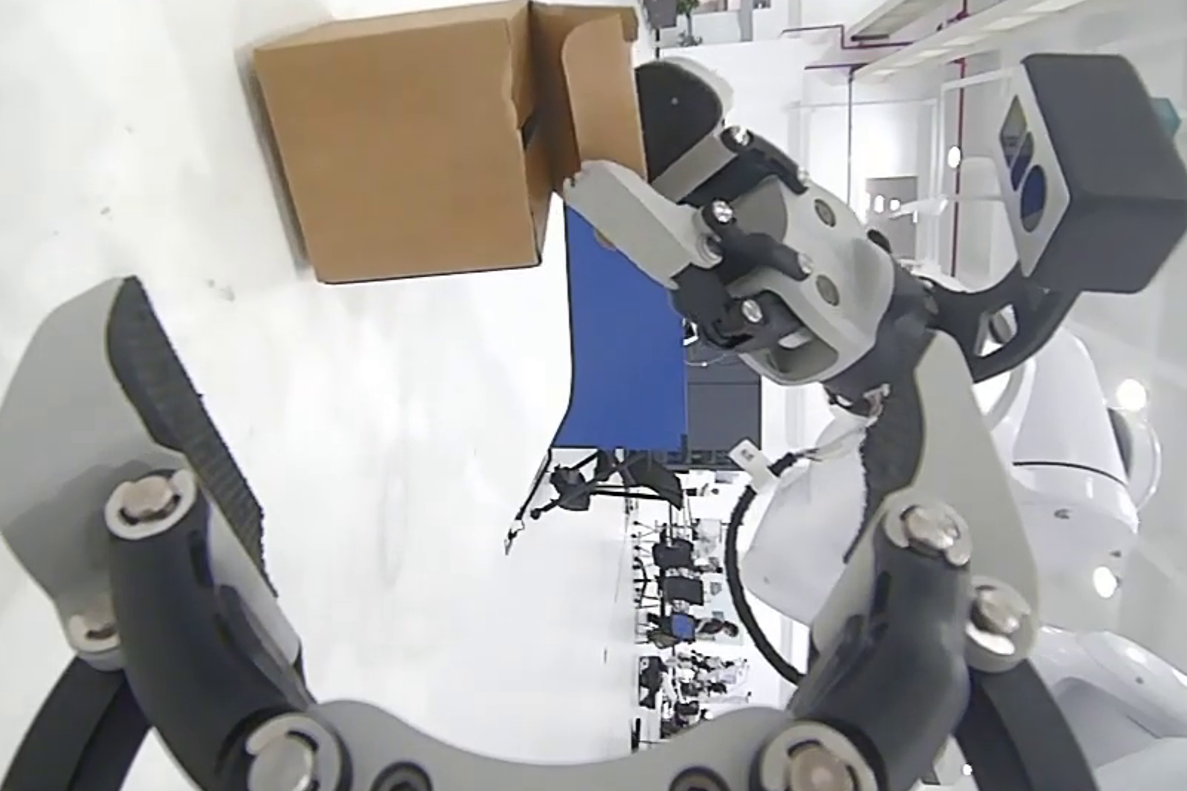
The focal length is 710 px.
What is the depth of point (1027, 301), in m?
0.226
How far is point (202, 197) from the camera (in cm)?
20.2
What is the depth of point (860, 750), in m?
0.060
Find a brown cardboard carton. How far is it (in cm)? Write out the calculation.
Location: (427, 139)
Opposite edges: (281, 163), (639, 117)
Apparent span = √((639 − 281)² + (163 − 117)²) = 361 px
Real span ≈ 11.8 cm
Distance = focal length × real span / apparent span = 710 × 11.8 / 361 = 23.2 cm
